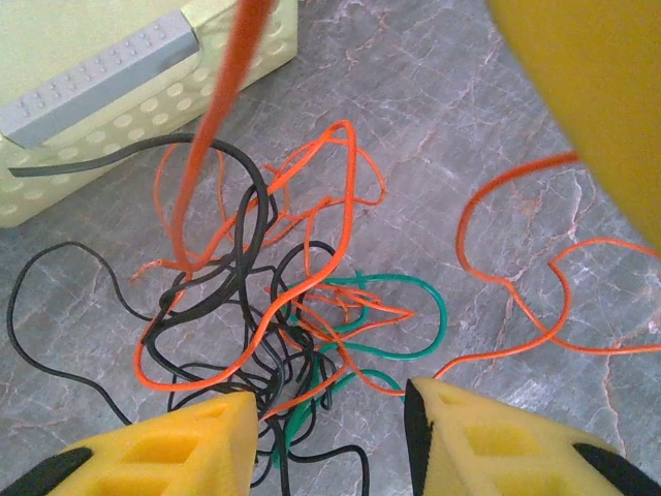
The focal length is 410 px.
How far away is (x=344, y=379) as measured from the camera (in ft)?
0.70

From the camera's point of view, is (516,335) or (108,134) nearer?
(108,134)

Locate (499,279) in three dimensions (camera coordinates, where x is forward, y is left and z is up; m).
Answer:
(0.222, -0.095, -0.017)

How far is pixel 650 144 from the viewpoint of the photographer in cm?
2.9

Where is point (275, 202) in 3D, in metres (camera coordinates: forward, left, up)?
(0.226, 0.028, 0.026)

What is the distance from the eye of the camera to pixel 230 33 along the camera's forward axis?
179 millimetres

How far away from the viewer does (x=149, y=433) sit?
0.07 metres

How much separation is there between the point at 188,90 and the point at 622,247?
0.825 ft

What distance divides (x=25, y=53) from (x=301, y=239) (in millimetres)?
195

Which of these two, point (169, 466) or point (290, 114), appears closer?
point (169, 466)

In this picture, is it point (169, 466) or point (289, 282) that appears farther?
point (289, 282)

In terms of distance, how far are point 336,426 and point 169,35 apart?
19.3cm

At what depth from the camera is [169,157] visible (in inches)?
9.08

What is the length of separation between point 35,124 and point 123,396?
137 millimetres

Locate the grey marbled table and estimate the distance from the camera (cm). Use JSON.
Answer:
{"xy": [444, 124], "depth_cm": 23.8}

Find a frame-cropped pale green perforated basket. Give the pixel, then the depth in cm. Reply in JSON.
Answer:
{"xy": [124, 134], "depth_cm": 20.4}

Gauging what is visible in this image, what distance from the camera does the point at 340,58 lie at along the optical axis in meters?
0.24

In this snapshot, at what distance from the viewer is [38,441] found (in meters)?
0.20

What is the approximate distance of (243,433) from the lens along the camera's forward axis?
0.260 feet
